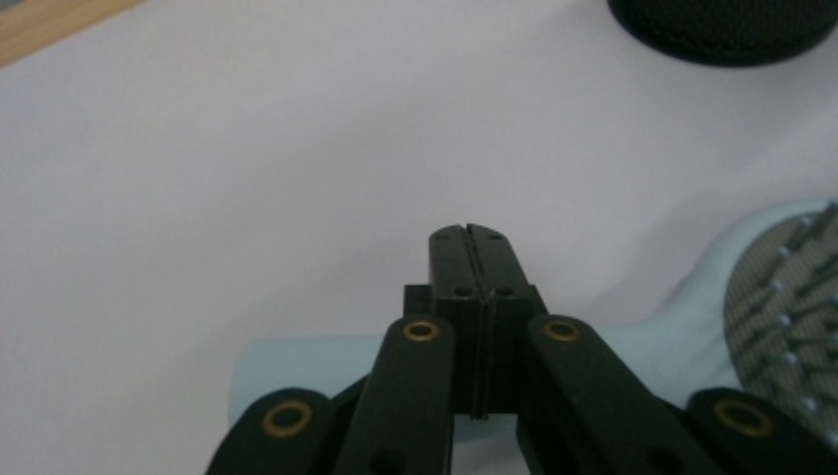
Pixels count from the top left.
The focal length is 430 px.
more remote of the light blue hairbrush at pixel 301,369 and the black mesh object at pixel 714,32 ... the black mesh object
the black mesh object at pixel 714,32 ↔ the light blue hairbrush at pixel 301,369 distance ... 6.9 inches
